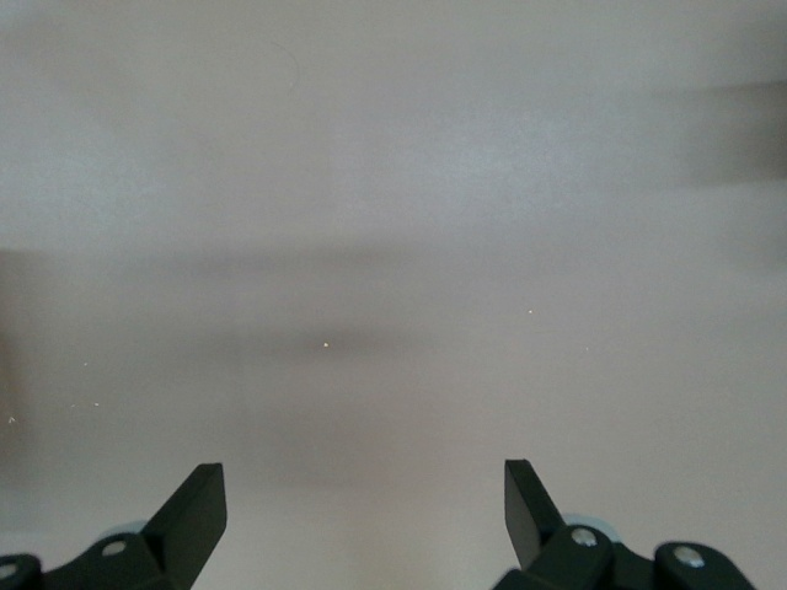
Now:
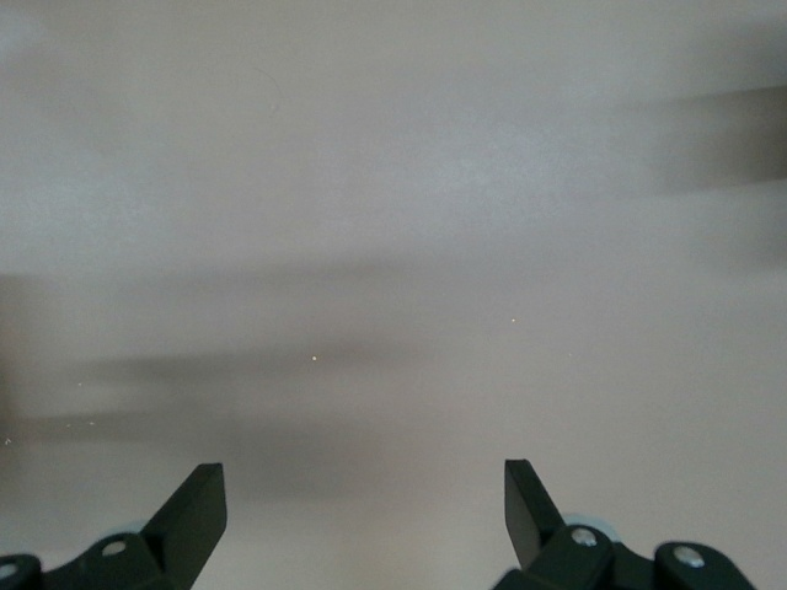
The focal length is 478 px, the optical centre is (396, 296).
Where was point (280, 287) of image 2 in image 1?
[293, 270]
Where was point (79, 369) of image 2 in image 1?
[84, 349]
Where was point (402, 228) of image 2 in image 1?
[420, 213]
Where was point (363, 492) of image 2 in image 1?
[370, 481]
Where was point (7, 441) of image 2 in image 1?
[10, 420]
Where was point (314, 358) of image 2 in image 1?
[325, 344]
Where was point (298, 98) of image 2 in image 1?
[317, 76]
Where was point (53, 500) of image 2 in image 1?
[55, 481]
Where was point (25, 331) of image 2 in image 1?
[29, 308]
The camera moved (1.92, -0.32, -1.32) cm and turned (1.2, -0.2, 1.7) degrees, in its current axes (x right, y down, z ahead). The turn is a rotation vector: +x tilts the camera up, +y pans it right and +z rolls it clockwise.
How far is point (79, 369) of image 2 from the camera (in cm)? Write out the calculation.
Same point in image 1: (84, 349)
Lens distortion: small
With the camera's turn undone = (84, 349) rotated by (-1.2, 0.2, -1.7) degrees = (87, 368)
Shift in x = 87 − 79 = 8 px, too small to triangulate
Depth by eye ≈ 61.1 cm
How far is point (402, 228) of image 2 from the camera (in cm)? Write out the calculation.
Same point in image 1: (420, 213)
Lens distortion: small
With the camera's turn undone = (420, 213) rotated by (-1.2, 0.2, -1.7) degrees = (419, 223)
Shift in x = 419 − 402 = 17 px
Pixels from centre = 419 − 396 = 23 px
Depth = (focal length × move right − pixels from centre × move ahead) ÷ shift = (478 × 1.92 − 23 × (-1.32)) ÷ 17 = (917.76 − (-30.36)) ÷ 17 = 948.12 ÷ 17 = 55.8 cm
